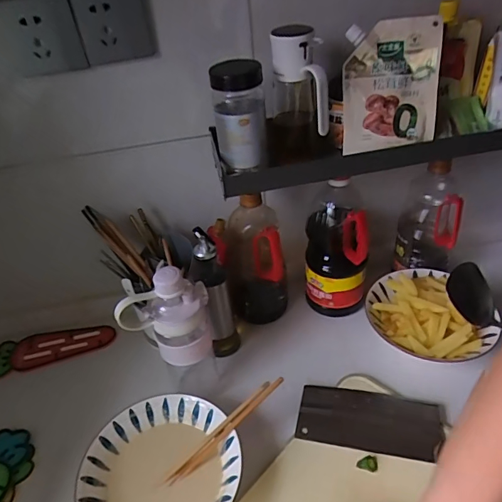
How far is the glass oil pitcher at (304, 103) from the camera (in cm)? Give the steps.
Edges: (292, 24), (301, 159)
Actual span ≈ 17.7 cm
Span in pixels = √((301 − 292)² + (159 − 24)²) = 135 px
Focal length ≈ 430 px
Depth = focal length × actual span / span in pixels = 430 × 17.7 / 135 = 56.4 cm
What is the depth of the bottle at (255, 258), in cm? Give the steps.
Edges: (242, 195), (265, 323)
Actual span ≈ 22.3 cm
Span in pixels = √((265 − 242)² + (323 − 195)²) = 130 px
Depth = focal length × actual span / span in pixels = 430 × 22.3 / 130 = 73.8 cm
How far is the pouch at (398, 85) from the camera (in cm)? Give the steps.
Edges: (392, 19), (392, 147)
Actual span ≈ 17.2 cm
Span in pixels = 147 − 19 = 128 px
Depth = focal length × actual span / span in pixels = 430 × 17.2 / 128 = 57.8 cm
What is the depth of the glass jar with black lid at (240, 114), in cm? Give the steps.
Edges: (232, 59), (245, 170)
Actual span ≈ 14.2 cm
Span in pixels = √((245 − 232)² + (170 − 59)²) = 112 px
Depth = focal length × actual span / span in pixels = 430 × 14.2 / 112 = 54.5 cm
